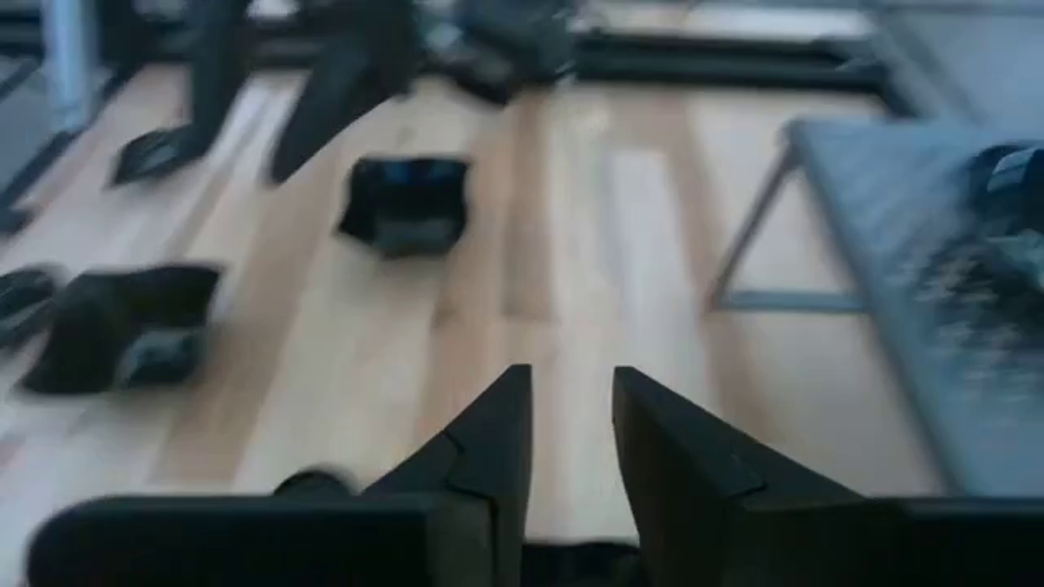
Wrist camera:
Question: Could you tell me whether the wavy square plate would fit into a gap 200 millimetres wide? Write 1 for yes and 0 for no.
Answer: 1

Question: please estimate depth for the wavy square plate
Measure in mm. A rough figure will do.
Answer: 380 millimetres.

